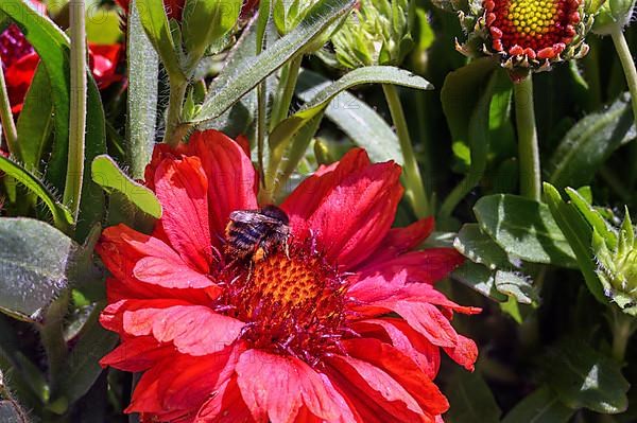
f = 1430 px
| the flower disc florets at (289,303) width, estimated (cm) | 2.5 |
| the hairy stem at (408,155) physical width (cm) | 0.3 |
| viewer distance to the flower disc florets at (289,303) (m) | 0.295 |
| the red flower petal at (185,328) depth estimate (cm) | 26.2 |
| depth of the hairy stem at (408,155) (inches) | 13.0 |
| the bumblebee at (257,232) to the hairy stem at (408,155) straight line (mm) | 56 |
